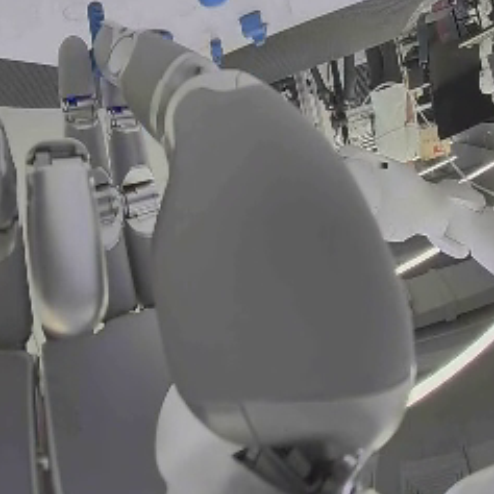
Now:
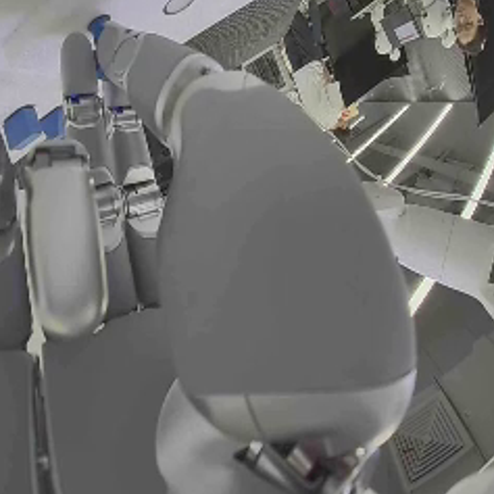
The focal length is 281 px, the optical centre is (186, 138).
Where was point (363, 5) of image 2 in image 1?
[472, 35]
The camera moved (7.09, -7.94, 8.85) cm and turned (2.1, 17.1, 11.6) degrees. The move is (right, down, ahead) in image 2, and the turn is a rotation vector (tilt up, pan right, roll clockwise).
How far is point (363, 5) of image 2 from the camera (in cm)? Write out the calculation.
Same point in image 1: (472, 35)
Lens distortion: too large to triangulate
Estimated depth ≈ 201.4 cm
